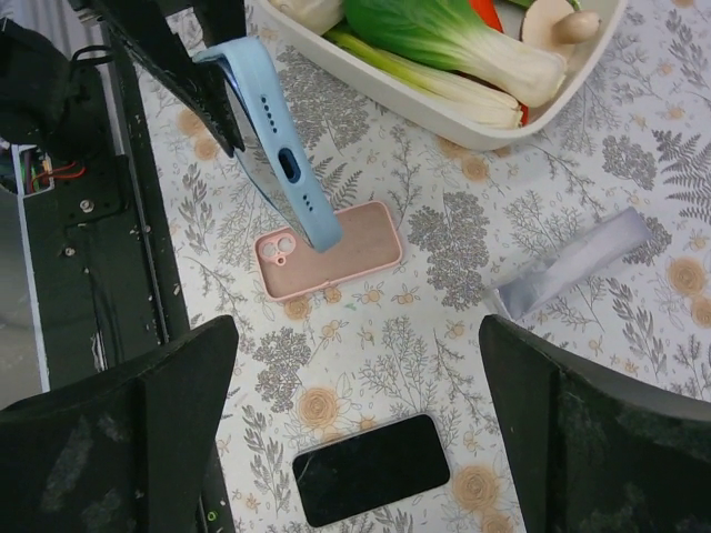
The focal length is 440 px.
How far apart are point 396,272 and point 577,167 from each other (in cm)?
23.9

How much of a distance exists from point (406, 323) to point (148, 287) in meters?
0.281

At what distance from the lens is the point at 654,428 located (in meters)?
0.060

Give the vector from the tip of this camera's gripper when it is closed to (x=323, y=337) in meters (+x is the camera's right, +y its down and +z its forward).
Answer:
(-0.036, 0.049, 0.305)

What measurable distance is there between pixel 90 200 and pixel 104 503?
49.7 cm

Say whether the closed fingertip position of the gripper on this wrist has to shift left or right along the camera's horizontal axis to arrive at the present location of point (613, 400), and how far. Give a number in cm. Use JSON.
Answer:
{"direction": "right", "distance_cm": 4.6}

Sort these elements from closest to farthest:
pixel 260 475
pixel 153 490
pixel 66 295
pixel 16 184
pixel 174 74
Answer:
pixel 153 490 < pixel 174 74 < pixel 260 475 < pixel 66 295 < pixel 16 184

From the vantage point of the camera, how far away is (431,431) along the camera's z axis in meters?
0.426

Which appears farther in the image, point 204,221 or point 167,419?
point 204,221

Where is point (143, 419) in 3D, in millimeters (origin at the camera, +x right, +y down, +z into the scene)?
(-44, 30, 88)

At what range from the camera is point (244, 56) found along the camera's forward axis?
0.126 metres

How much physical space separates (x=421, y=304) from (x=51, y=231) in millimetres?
419

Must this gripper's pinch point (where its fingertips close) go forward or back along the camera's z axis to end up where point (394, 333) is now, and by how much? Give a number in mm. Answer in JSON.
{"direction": "forward", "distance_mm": 305}

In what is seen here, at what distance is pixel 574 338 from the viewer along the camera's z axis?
0.448 meters

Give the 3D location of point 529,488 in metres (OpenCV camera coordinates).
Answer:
(0.042, 0.054, 0.107)

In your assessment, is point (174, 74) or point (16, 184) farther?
point (16, 184)

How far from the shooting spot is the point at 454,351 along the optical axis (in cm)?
44.8

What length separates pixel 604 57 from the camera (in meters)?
0.515

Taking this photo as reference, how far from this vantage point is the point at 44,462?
0.061m

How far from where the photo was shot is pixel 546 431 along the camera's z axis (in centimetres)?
9.6

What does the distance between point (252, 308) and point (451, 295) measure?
0.211 m

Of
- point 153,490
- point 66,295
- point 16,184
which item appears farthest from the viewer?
point 16,184

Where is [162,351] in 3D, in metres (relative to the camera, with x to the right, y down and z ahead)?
(-0.050, 0.020, 0.109)

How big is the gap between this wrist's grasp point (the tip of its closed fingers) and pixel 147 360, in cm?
6.7

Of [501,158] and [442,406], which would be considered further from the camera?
[501,158]

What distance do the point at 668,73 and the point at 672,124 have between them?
0.067 metres

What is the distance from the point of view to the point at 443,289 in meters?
0.462
